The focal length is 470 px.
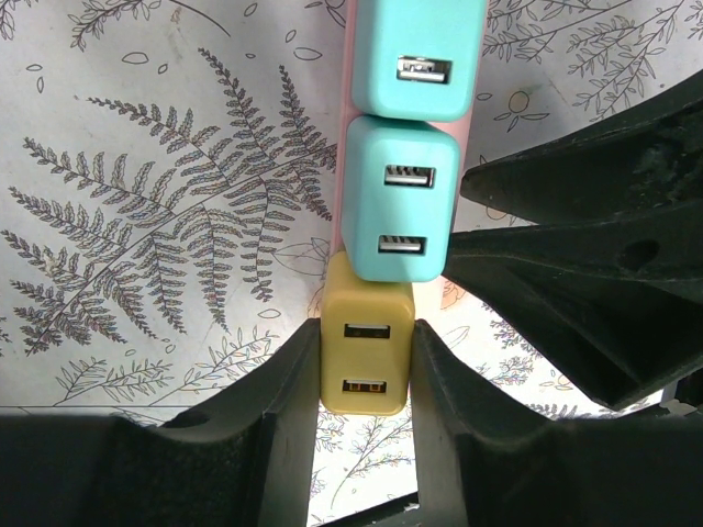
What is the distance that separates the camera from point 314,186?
0.189 metres

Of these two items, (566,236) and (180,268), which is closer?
(566,236)

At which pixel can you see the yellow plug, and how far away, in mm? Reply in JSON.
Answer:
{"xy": [366, 368], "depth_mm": 132}

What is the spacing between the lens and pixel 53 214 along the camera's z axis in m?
0.185

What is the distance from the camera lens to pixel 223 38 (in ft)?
0.552

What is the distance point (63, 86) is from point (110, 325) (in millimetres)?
94

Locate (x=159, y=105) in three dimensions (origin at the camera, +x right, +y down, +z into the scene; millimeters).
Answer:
(-69, -57, 174)

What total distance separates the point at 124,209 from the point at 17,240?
0.142ft

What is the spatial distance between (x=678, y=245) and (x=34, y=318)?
22.6 cm

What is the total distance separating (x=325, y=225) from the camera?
0.641 feet

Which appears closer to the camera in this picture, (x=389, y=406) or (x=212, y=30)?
(x=389, y=406)

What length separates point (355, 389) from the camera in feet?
0.449

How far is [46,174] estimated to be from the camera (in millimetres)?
179

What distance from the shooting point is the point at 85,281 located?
19.5 centimetres

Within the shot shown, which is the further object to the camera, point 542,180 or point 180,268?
point 180,268

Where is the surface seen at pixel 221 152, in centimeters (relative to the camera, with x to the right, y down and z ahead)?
(-4.9, -4.2, 18.2)

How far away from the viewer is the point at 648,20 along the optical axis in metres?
0.177

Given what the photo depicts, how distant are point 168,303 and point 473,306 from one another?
0.134m
